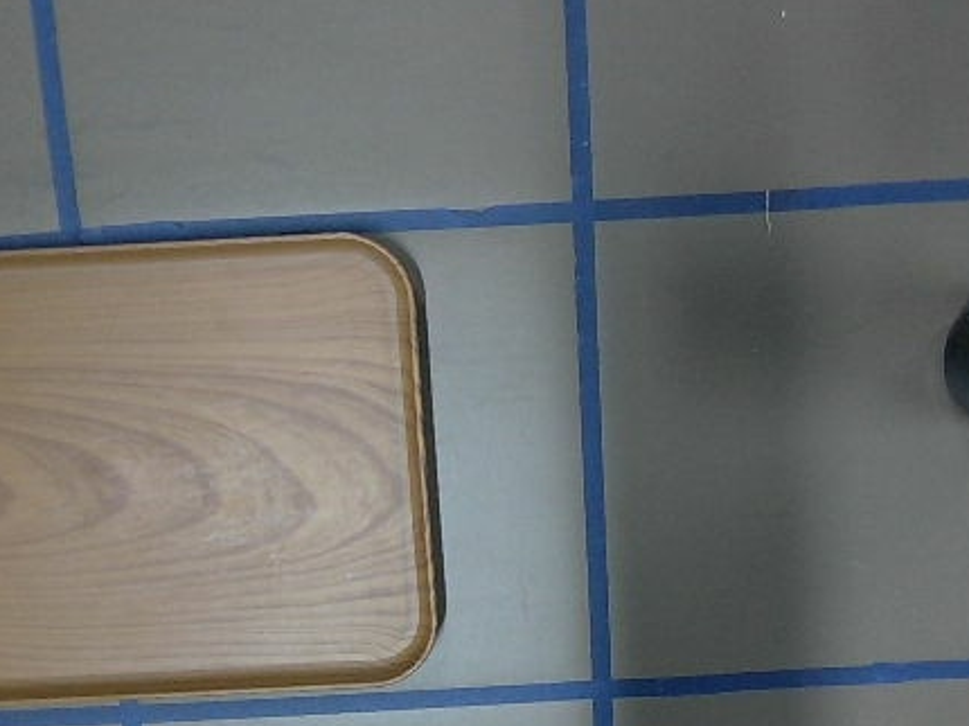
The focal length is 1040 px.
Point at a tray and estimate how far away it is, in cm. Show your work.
Location: (120, 470)
Opposite edges: (108, 249), (131, 695)
Size in the image = sqrt((131 - 108)^2 + (695 - 249)^2) = 447 px
Real size ≈ 22.4 cm
Depth = focal length * real size / size in the image = 1040 * 22.4 / 447 = 52.1 cm
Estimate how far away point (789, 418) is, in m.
0.51
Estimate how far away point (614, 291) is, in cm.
50.1
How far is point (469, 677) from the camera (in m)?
0.53
